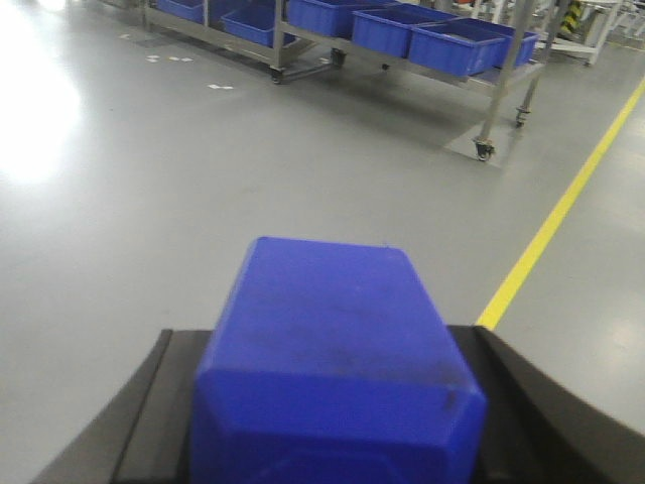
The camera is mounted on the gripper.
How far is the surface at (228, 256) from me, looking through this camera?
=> 168.3 cm
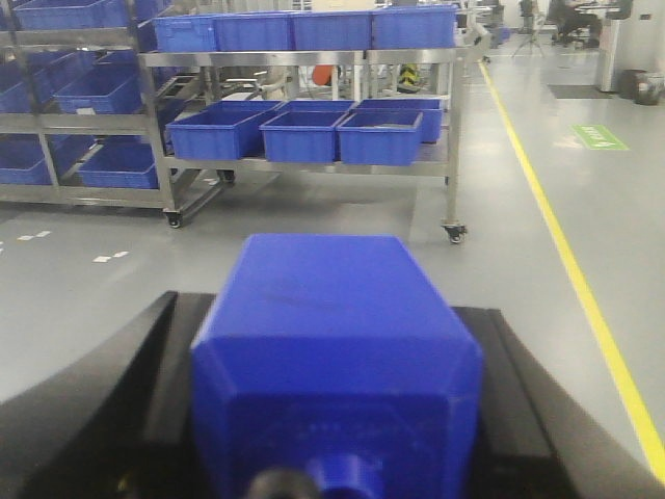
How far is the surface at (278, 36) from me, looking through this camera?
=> 226.3 cm
